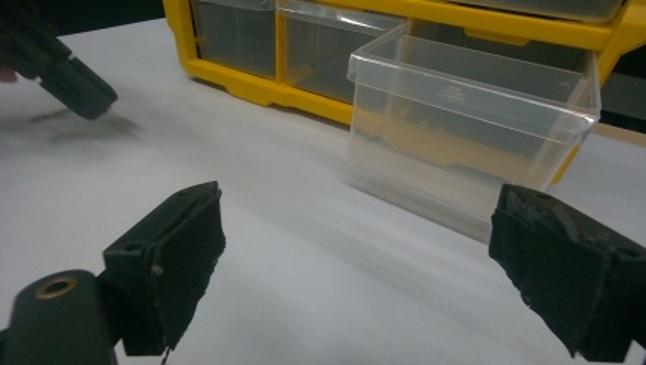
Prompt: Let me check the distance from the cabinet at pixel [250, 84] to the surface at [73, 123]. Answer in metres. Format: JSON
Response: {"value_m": 0.17}

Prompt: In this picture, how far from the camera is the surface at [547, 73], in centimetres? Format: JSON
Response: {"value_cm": 20}

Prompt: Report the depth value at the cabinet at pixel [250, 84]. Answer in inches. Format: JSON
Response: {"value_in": 13}

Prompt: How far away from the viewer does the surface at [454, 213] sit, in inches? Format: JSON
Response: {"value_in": 8}

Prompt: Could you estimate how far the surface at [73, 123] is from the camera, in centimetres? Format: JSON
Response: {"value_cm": 30}

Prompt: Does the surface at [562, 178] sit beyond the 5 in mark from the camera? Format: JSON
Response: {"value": true}

